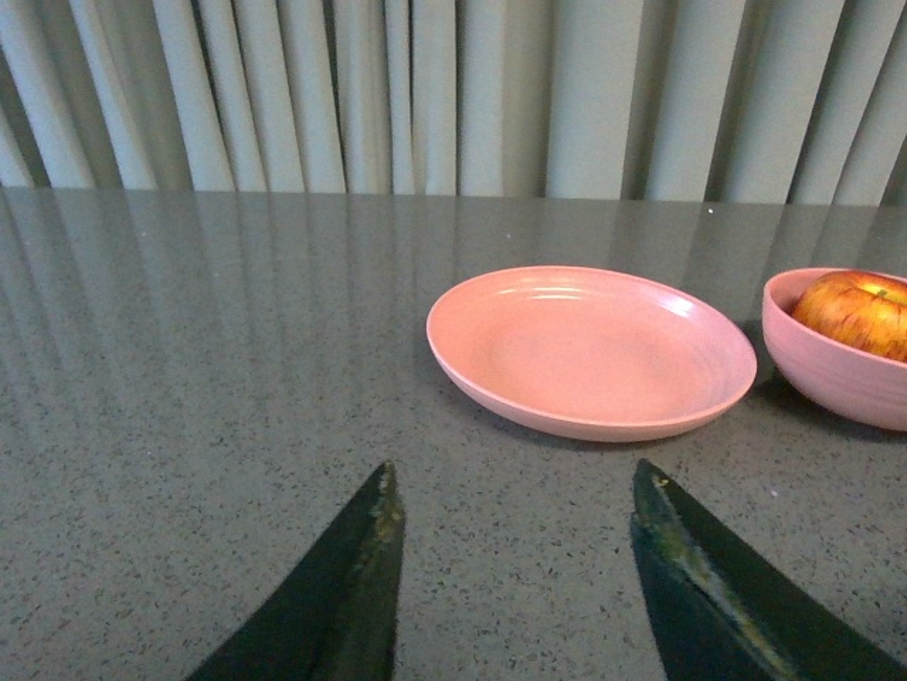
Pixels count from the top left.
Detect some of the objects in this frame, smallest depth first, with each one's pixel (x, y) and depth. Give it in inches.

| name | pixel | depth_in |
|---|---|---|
| pink bowl | [849, 382] | 10.8 |
| red yellow apple | [860, 309] | 11.8 |
| pink plate | [583, 353] | 14.1 |
| white vertical blind | [800, 101] | 25.5 |

